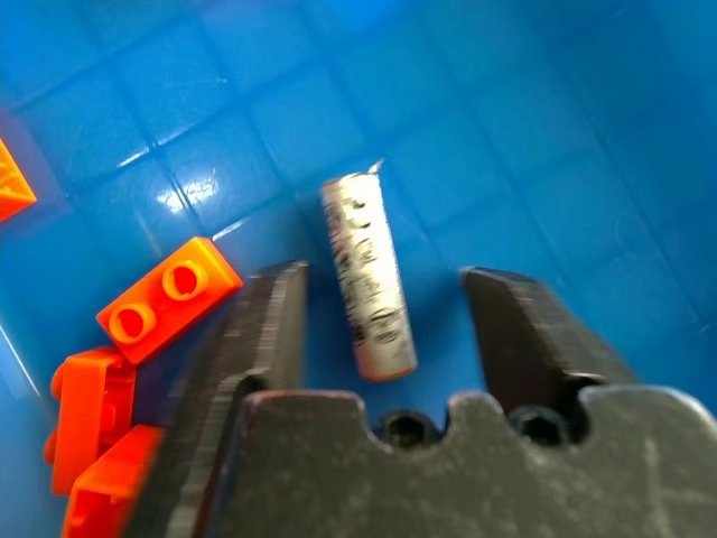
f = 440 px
How far does point (625, 328) lie from the point of view of this shot?

about 0.115 m

Nearer to camera: point (420, 248), or point (86, 518)?

point (86, 518)

dist point (25, 99) to point (319, 186)?

about 0.083 m

Range to point (542, 369)?

about 0.069 m

please estimate depth for point (541, 202)

about 0.115 m

Straight-line distance, point (542, 369) to point (541, 202)?

about 0.060 m

